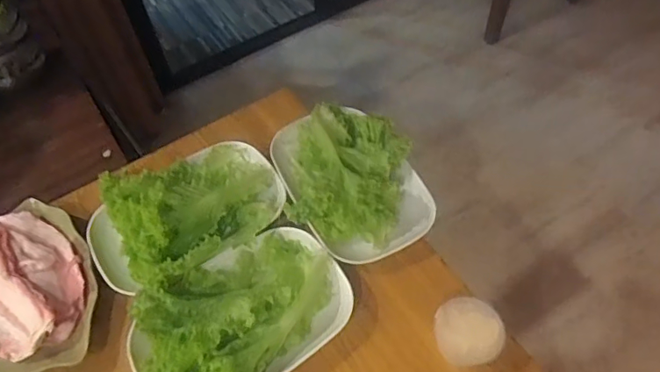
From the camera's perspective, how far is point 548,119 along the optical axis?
1.666 metres

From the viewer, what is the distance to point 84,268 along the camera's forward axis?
0.568 metres

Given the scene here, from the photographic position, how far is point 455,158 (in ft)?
5.002

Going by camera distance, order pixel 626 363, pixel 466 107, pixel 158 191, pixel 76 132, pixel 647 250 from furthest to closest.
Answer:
pixel 466 107, pixel 647 250, pixel 626 363, pixel 76 132, pixel 158 191

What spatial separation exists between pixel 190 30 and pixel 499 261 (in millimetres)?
1264

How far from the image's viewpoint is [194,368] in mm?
495

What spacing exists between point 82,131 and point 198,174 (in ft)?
0.683

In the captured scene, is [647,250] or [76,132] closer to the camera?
[76,132]

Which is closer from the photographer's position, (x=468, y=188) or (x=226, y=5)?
(x=468, y=188)

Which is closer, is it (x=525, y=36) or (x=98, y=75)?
(x=98, y=75)

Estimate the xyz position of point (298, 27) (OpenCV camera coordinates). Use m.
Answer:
(-0.105, -0.536, 1.749)

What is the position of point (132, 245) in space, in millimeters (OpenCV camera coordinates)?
(-216, 65, 565)

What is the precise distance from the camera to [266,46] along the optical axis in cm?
166.4

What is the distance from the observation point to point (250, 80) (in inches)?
64.92

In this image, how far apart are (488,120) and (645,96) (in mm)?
567

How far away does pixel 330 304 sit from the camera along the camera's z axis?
1.819 feet

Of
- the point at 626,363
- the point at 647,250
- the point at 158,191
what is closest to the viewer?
the point at 158,191

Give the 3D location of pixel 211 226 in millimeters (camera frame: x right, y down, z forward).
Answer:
(-131, 45, 573)

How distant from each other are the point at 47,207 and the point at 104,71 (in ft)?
2.574

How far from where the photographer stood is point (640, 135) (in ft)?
5.375

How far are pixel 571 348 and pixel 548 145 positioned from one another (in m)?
0.638

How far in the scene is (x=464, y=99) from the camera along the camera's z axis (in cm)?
177.3

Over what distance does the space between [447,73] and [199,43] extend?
87.0cm
